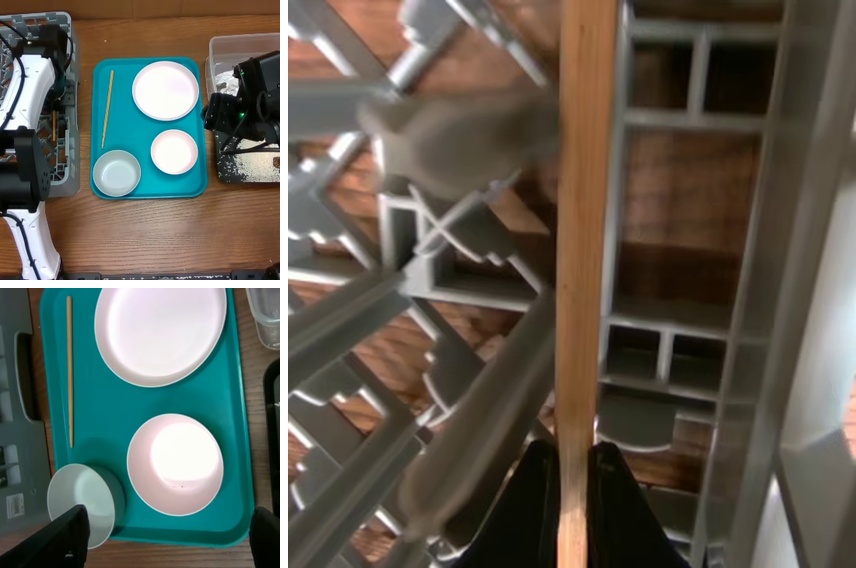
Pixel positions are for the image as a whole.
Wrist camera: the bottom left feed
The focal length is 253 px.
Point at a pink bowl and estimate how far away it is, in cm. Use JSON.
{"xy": [174, 463], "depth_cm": 33.6}
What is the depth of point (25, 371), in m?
0.425
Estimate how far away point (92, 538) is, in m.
0.364
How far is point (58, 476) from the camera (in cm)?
36.9
